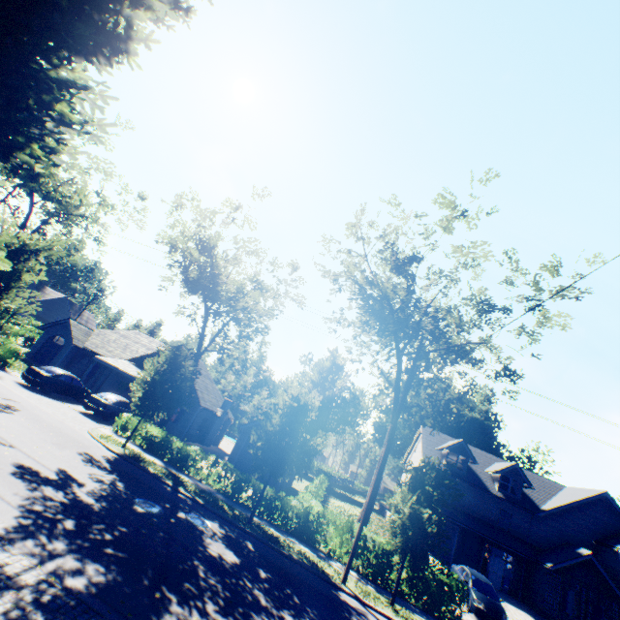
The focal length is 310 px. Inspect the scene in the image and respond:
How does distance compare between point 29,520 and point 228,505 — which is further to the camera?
point 228,505

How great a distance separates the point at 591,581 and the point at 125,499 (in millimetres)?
34513

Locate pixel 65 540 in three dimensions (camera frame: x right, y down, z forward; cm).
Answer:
(-587, 552, 743)

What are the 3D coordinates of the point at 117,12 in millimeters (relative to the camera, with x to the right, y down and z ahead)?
(-4163, -6449, 6711)

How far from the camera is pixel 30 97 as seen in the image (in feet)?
20.1

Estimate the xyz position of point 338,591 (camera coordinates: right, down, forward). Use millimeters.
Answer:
(1154, 11362, 12516)

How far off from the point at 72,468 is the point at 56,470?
0.83 metres

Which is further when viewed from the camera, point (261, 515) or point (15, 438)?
point (261, 515)

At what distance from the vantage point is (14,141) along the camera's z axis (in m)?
6.07

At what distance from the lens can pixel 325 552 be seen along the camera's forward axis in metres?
16.6

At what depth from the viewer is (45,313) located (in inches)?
3051

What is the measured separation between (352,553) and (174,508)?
7.87 metres

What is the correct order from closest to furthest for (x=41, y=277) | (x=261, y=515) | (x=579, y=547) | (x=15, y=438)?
(x=41, y=277)
(x=15, y=438)
(x=261, y=515)
(x=579, y=547)

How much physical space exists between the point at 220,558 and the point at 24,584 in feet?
20.1

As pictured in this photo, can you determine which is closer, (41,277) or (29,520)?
(29,520)

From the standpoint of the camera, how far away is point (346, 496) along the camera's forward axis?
169 feet

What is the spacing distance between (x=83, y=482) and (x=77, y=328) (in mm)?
28872

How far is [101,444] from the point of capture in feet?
52.6

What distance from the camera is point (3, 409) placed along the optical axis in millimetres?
14070

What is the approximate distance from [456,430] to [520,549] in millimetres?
41521

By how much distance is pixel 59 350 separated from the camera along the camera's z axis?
32750 mm

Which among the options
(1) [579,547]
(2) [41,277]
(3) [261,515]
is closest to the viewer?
(2) [41,277]

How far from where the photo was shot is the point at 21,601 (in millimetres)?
5305
